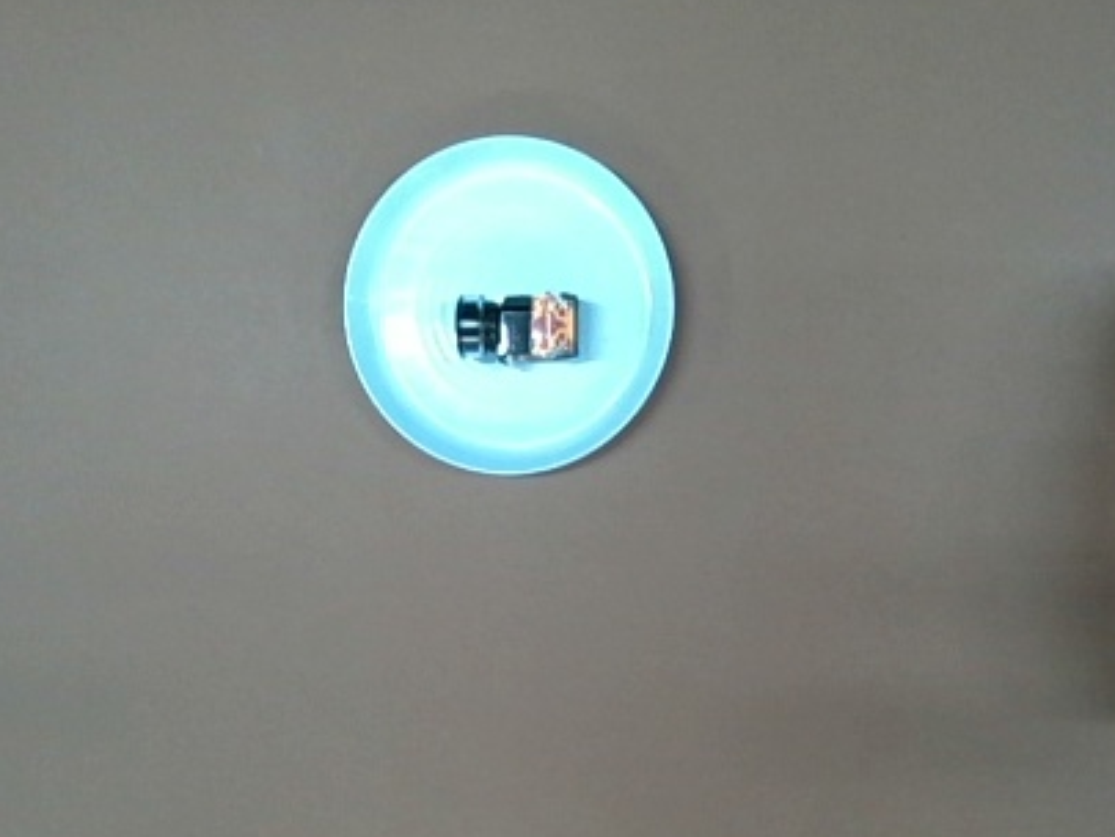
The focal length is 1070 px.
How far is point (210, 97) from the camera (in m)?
0.606
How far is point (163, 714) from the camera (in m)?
0.651
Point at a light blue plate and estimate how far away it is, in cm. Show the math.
Position in the image: (496, 218)
Edges: (509, 136), (509, 474)
Span in the image = 474 − 136 = 338 px
True span ≈ 18.6 cm
Depth = focal length × true span ÷ span in the image = 1070 × 18.6 ÷ 338 = 58.9 cm
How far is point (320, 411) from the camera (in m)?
0.623
